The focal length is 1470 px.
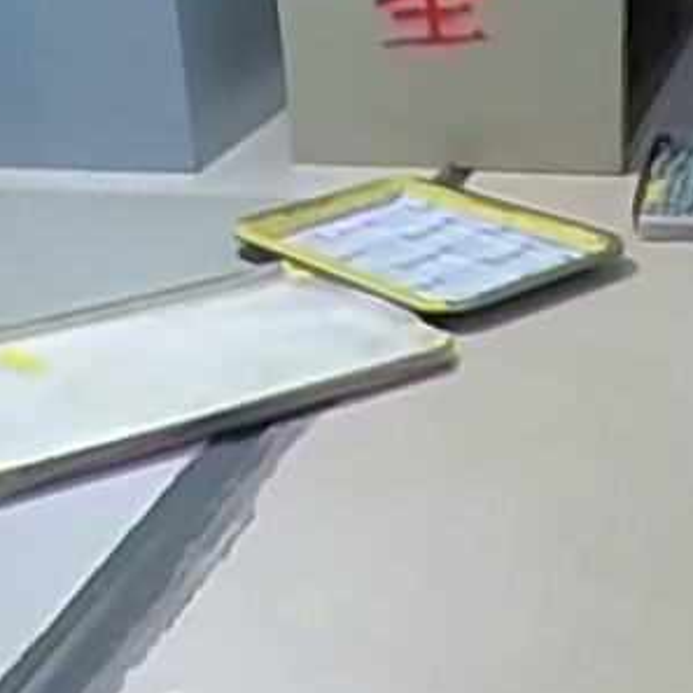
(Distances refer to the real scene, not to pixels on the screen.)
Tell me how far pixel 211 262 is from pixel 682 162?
0.427 metres

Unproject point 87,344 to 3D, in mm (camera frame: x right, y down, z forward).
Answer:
(-163, -1, 948)

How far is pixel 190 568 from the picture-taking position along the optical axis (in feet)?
2.274

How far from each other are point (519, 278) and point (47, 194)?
0.504m

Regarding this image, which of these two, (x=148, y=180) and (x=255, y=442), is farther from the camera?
(x=148, y=180)

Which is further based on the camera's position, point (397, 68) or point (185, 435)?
point (397, 68)

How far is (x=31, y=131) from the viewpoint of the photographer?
1.390 metres

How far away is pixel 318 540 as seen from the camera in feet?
2.364

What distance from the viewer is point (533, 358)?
0.913 m

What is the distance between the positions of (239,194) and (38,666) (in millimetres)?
756

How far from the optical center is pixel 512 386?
89.0 cm

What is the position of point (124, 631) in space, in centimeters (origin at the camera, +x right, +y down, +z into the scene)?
(-9.7, 12.5, 64.6)

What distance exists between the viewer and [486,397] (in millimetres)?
873

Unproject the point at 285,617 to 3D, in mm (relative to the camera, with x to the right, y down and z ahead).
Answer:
(-27, 121, 654)

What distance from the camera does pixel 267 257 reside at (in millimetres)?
1075

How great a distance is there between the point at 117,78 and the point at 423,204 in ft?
1.110

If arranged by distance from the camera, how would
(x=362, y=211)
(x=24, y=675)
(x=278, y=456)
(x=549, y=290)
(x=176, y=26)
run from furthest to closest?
1. (x=176, y=26)
2. (x=362, y=211)
3. (x=549, y=290)
4. (x=278, y=456)
5. (x=24, y=675)

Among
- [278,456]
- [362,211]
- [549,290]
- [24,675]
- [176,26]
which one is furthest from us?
[176,26]

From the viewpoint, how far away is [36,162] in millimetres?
1409

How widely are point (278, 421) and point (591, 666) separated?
284 millimetres

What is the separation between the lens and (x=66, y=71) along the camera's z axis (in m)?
1.354

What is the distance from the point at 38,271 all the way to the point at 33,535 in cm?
44.4

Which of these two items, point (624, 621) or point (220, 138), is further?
point (220, 138)
